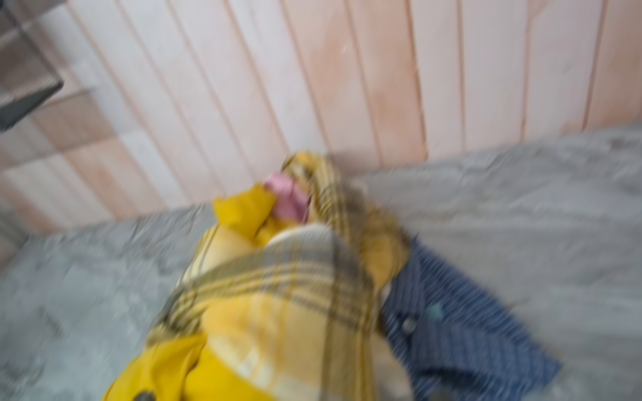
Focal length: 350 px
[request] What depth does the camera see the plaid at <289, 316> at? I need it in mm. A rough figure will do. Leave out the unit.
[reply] 186
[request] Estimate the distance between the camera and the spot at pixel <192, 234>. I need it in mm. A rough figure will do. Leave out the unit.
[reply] 556
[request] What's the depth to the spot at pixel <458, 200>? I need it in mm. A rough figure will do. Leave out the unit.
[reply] 436
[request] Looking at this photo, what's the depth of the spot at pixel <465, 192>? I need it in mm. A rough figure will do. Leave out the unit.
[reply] 443
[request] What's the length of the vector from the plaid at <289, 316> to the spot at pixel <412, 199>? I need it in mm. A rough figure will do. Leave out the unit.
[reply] 312
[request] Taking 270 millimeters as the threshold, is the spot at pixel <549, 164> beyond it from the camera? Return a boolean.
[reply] true
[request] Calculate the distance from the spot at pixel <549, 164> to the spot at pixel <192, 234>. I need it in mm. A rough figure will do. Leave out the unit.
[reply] 498
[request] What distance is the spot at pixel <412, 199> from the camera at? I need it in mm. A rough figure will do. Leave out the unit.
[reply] 462
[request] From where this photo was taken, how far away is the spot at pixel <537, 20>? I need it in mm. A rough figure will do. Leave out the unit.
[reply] 409
